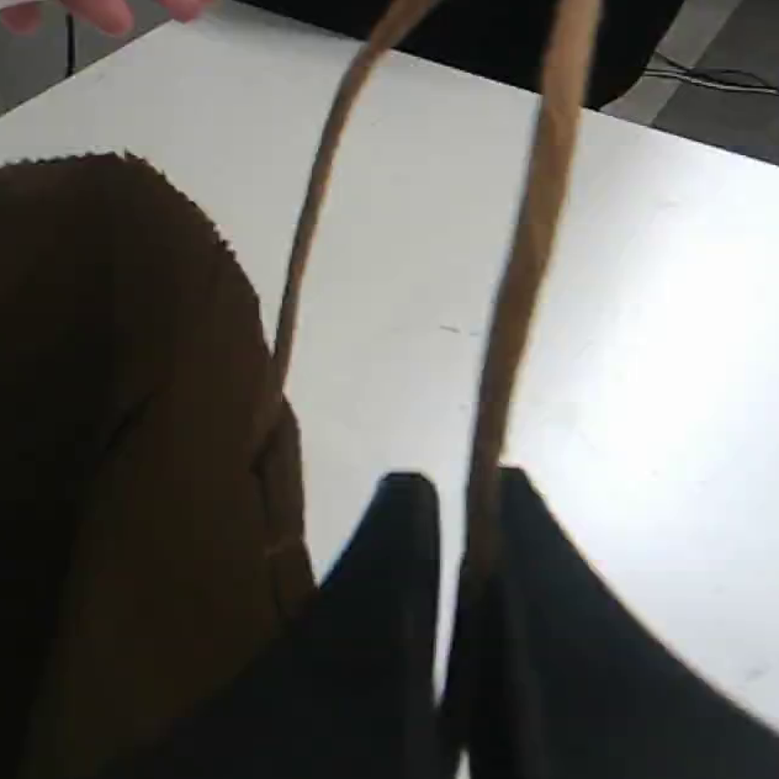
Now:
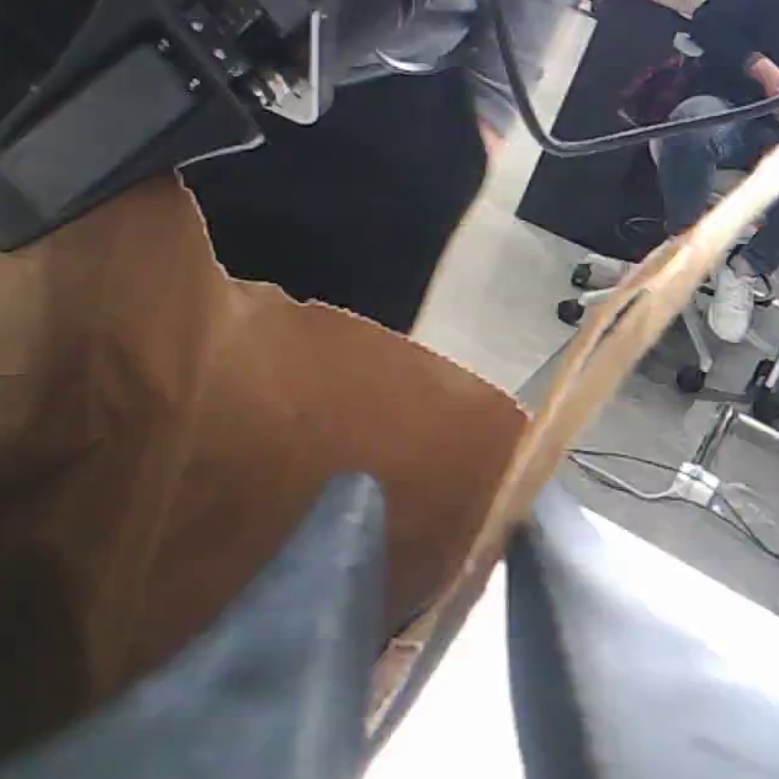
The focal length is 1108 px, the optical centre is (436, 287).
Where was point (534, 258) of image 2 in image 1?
out of view
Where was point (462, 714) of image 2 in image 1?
[646, 385]
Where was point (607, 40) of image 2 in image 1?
out of view
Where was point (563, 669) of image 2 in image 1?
on the gripper
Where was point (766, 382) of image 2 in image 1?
out of view
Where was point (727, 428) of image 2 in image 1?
out of view
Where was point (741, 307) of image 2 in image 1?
out of view
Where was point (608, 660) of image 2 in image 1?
on the gripper
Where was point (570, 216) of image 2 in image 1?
out of view
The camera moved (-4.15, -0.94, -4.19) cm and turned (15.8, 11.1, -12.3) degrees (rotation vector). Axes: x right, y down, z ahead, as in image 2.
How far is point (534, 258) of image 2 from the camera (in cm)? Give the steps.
Match in image 1: out of view, so can't triangulate
Estimated depth ~ 364.0 cm
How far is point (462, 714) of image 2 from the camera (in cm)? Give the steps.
Match in image 1: (646, 385)
Lens distortion: small
Without the rotation = (646, 385) rotated by (-15.8, -11.1, 12.3) degrees = (375, 726)
Disparity in x = 375 - 462 = -87 px
Pixels from centre = 375 - 436 = -61 px
Depth = (focal length * move right - pixels from centre * move ahead) / disparity = (1108 * (-4.15) - (-61) * (-4.19)) / (-87) = (-4598.2 - 255.59) / (-87) = -4853.79 / (-87) = 55.8 cm
